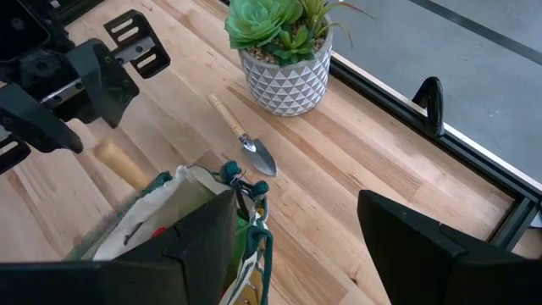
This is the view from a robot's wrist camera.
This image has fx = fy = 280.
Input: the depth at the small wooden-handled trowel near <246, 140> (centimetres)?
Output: Approximately 44 centimetres
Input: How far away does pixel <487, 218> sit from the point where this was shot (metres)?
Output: Approximately 0.36 metres
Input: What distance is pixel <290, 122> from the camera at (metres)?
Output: Approximately 0.45 metres
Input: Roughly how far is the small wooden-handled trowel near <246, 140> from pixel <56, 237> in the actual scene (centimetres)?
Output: Approximately 32 centimetres
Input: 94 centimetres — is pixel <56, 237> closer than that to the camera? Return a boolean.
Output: True
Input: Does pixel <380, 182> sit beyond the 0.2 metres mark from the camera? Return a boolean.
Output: True
